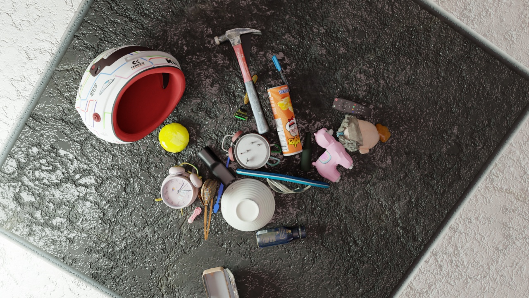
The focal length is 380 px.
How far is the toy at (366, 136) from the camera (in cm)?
117.4
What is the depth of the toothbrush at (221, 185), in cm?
122.3
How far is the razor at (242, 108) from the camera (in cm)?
117.9
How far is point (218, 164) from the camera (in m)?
1.193
